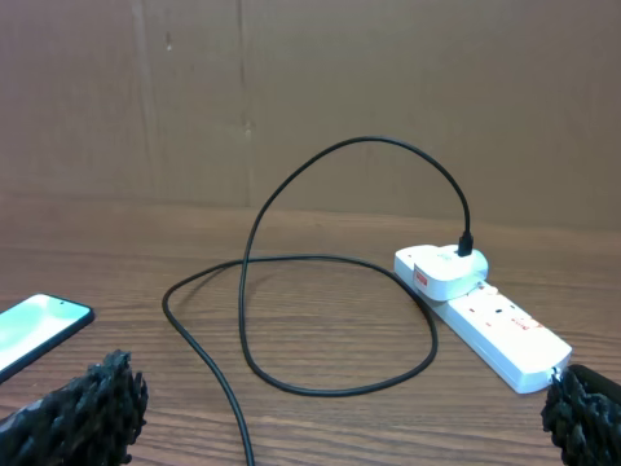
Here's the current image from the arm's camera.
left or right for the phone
left
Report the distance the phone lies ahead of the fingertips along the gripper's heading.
~20.6 centimeters
